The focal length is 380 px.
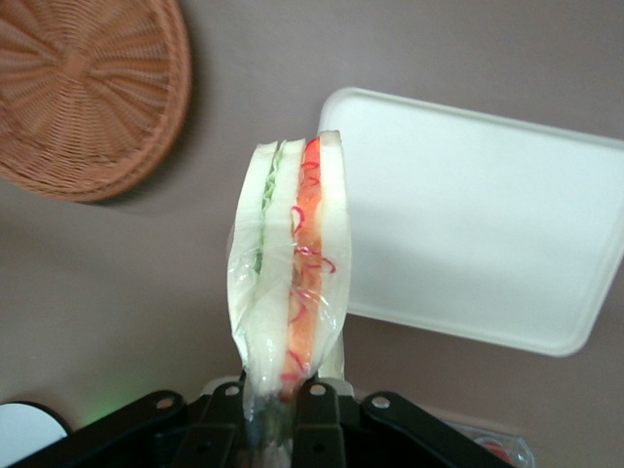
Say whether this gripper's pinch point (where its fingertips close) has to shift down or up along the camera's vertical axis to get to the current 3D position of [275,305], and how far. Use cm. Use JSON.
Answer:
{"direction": "up", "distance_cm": 3.0}

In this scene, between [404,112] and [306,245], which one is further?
[404,112]

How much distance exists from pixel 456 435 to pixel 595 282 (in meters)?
0.479

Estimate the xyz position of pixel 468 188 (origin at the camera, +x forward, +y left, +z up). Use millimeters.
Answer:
(445, -182, 60)

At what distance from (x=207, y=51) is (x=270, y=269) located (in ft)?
1.271

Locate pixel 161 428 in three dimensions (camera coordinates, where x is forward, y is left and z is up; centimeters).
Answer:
(10.1, 4.1, -5.1)

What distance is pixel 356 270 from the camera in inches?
18.95

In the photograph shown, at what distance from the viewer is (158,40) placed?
0.415 m

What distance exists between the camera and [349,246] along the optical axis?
0.141 meters

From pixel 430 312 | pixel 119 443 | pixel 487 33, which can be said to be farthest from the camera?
pixel 430 312

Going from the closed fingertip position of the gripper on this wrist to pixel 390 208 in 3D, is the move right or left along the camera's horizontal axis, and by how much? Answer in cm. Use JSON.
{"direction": "right", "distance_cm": 10.4}

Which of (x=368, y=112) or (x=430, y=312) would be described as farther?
(x=430, y=312)

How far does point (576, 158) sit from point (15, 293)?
0.746m

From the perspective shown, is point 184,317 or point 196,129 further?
point 184,317

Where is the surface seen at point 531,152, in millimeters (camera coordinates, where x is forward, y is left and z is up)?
(430, -249, 99)

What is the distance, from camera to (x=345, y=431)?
10.6 centimetres

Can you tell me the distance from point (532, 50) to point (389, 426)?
0.455m

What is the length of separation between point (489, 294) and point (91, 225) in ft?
1.715

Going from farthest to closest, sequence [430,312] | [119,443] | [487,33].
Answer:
[430,312] → [487,33] → [119,443]

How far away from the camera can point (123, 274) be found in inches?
20.01

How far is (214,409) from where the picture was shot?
10.6cm

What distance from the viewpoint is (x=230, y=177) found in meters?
0.465

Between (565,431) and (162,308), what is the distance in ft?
1.892

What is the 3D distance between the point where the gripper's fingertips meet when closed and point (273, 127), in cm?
34.1

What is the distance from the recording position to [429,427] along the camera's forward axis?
0.097 m

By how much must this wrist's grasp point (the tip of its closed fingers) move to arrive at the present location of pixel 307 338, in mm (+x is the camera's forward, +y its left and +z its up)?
(-40, -10, 20)

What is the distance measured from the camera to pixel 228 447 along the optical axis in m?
0.085
